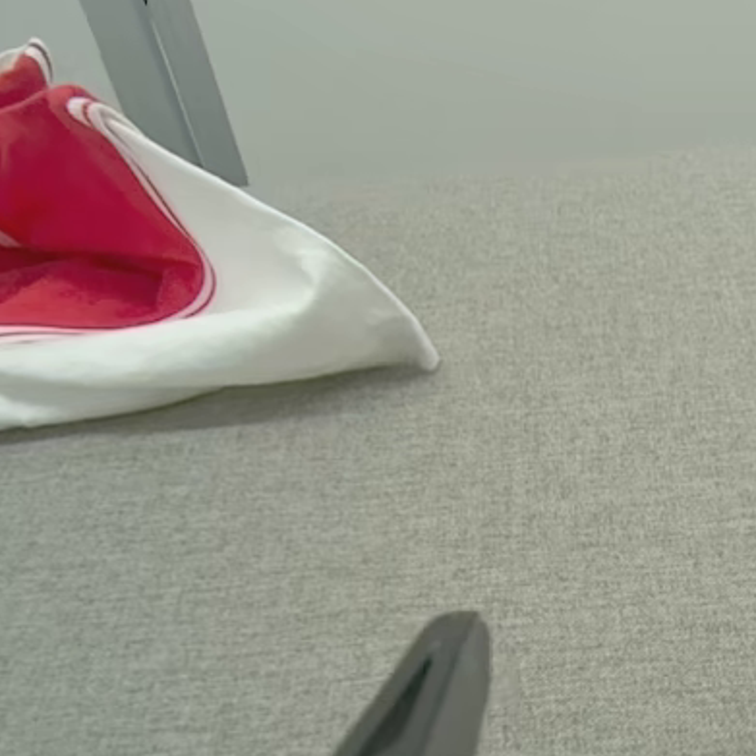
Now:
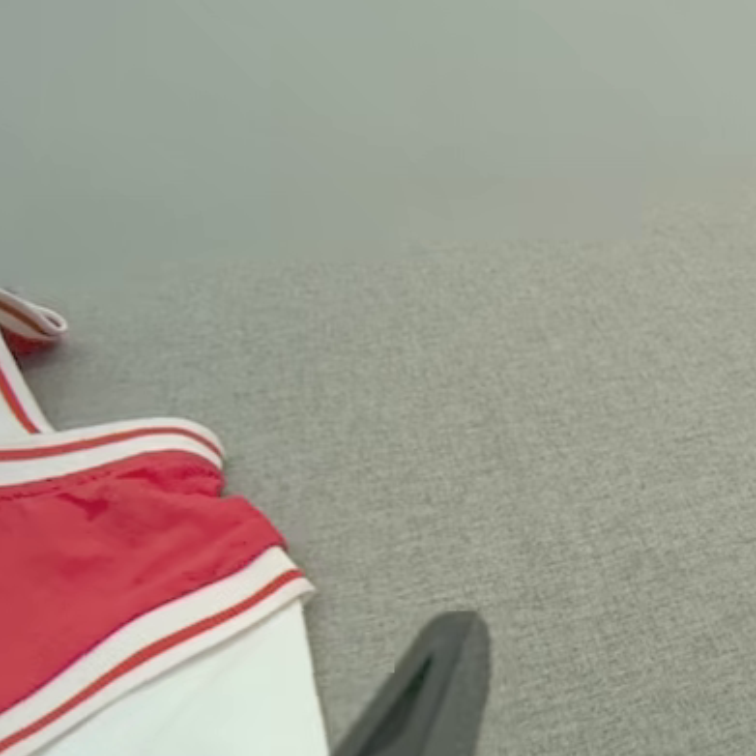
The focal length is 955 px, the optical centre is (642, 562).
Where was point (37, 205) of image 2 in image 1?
[316, 103]
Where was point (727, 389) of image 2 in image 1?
out of view
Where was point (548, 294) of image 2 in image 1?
out of view
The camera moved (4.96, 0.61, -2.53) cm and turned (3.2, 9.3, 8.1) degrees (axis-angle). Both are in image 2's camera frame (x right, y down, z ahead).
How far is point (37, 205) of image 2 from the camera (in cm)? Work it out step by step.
Same point in image 1: (316, 103)
Lens distortion: too large to triangulate
Depth by eye ≈ 68.6 cm
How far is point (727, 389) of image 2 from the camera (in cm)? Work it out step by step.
Same point in image 1: out of view, so can't triangulate
Depth by eye ≈ 31.8 cm
